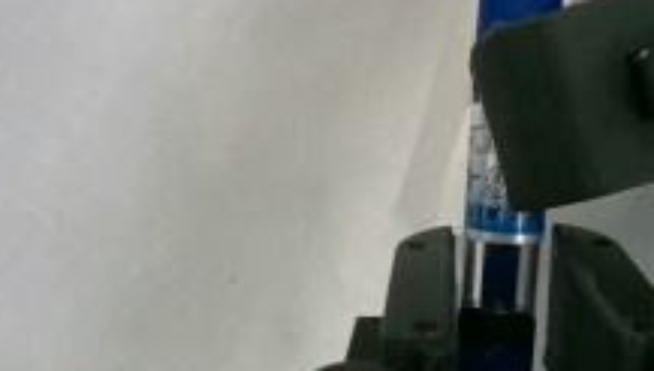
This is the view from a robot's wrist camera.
Tell me the distance from the viewpoint to the spot at 206,79. In meters, please. Round it.
0.18
What's the distance to the spot at 387,1 from the camera position, in meters? Round it.
0.19
What is the direct line distance between the spot at 206,79 and the spot at 227,233, in meters? Round it.
0.04
How far away does the spot at 320,155 sit from the point where this was shot, in meters? Round it.
0.18
